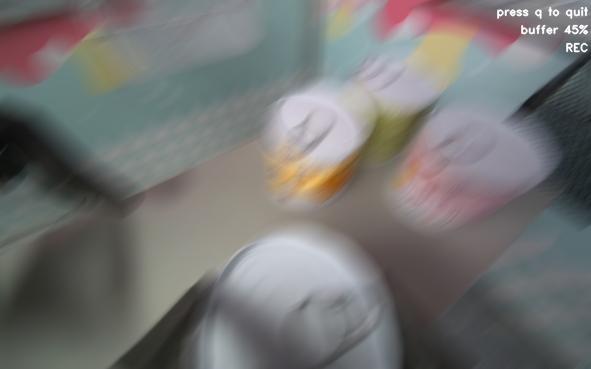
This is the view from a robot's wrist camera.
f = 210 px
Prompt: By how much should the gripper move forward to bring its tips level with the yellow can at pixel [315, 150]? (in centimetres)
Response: 7.3

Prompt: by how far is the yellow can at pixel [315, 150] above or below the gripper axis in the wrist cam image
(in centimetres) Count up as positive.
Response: 3.8

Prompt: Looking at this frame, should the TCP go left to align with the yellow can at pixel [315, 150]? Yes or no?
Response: no

